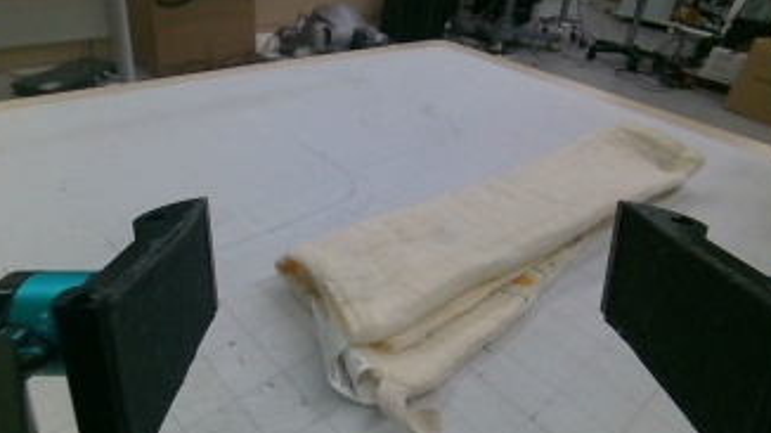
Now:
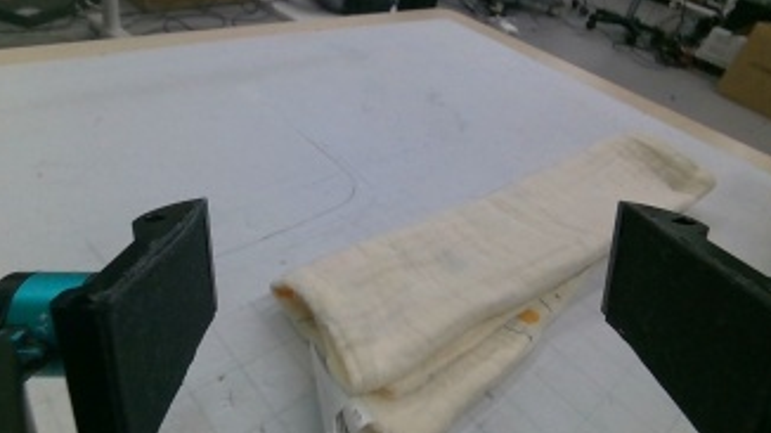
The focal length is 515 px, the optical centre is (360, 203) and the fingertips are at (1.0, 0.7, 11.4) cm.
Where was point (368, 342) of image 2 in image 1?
[366, 301]
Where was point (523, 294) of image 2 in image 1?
[515, 258]
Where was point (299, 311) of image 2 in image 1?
[302, 284]
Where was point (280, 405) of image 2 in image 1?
[287, 364]
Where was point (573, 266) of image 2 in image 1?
[563, 232]
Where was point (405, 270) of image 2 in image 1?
[401, 244]
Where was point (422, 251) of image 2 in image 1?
[416, 228]
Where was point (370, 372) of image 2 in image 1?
[368, 324]
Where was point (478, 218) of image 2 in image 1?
[471, 200]
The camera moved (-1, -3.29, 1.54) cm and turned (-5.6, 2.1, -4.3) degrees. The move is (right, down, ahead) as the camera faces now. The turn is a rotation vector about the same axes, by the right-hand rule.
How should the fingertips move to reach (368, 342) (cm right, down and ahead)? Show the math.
Same point in image 1: (366, 301)
Lens distortion: small
Corrected for the turn = (366, 301) rotated by (5.6, -2.1, 4.3) degrees = (342, 249)
Disparity in y = 249 − 342 = -93 px
Pixels from centre = 249 − 203 = 46 px
Depth = (focal length × move down − pixels from centre × move ahead) / disparity = (515 × (-3.29) − 46 × 1.54) / (-93) = (-1694.35 − 70.84) / (-93) = -1765.19 / (-93) = 19.0 cm
Right of the camera = (x − centre x) × depth / focal length = (368 − 360) × 19.0 / 515 = 0.3 cm
Down from the camera = (y − centre y) × depth / focal length = (342 − 203) × 19.0 / 515 = 5.1 cm
Offset = (right, down, depth) − fingertips = (0.3, 5.1, 19.0) − (1.0, 0.7, 11.4) = (-0.7, 4.4, 7.6) cm
Would the fingertips close on that exact spot? no
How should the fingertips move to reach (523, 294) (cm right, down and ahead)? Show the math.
Same point in image 1: (515, 258)
Lens distortion: small
Corrected for the turn = (515, 258) rotated by (5.6, -2.1, 4.3) degrees = (491, 218)
Disparity in y = 218 − 294 = -76 px
Pixels from centre = 218 − 203 = 15 px
Depth = (focal length × move down − pixels from centre × move ahead) / disparity = (515 × (-3.29) − 15 × 1.54) / (-76) = (-1694.35 − 23.1) / (-76) = -1717.45 / (-76) = 22.6 cm
Right of the camera = (x − centre x) × depth / focal length = (523 − 360) × 22.6 / 515 = 7.2 cm
Down from the camera = (y − centre y) × depth / focal length = (294 − 203) × 22.6 / 515 = 4.0 cm
Offset = (right, down, depth) − fingertips = (7.2, 4.0, 22.6) − (1.0, 0.7, 11.4) = (6.2, 3.3, 11.2) cm
Would the fingertips close on that exact spot? no
